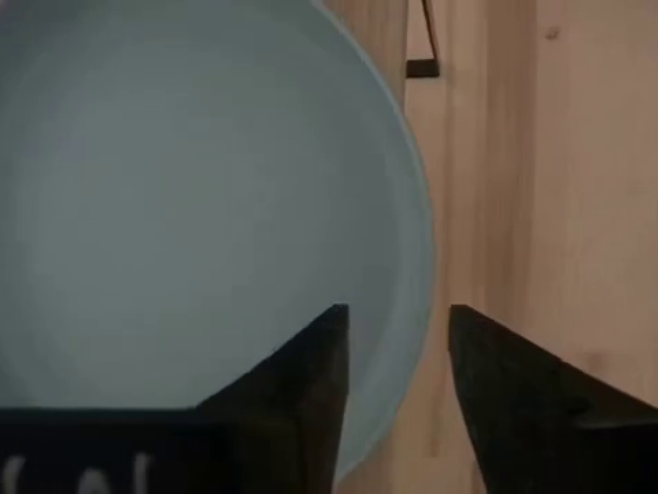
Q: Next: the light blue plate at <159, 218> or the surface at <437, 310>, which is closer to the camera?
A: light blue plate at <159, 218>
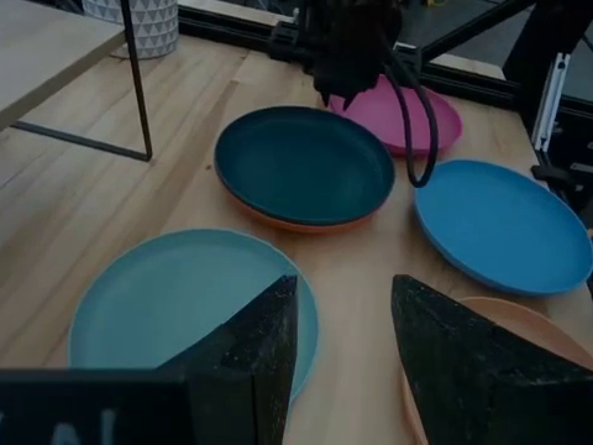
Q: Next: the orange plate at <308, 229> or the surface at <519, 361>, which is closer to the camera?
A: surface at <519, 361>
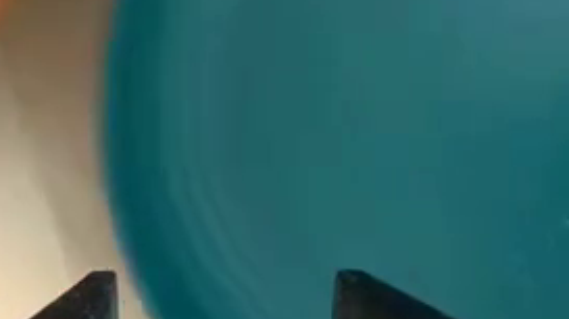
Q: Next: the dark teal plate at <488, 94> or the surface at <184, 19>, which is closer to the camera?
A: surface at <184, 19>
